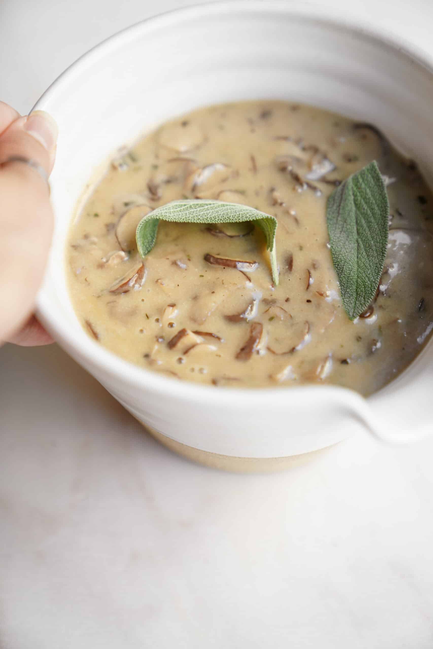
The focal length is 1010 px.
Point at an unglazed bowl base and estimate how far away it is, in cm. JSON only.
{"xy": [236, 461], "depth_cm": 31.2}
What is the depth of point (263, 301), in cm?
32.2
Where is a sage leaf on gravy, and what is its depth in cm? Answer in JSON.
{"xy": [359, 235], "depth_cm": 33.4}
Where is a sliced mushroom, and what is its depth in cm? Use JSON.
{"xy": [231, 263], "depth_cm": 33.0}
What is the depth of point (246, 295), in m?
0.323
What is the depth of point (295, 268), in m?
0.330
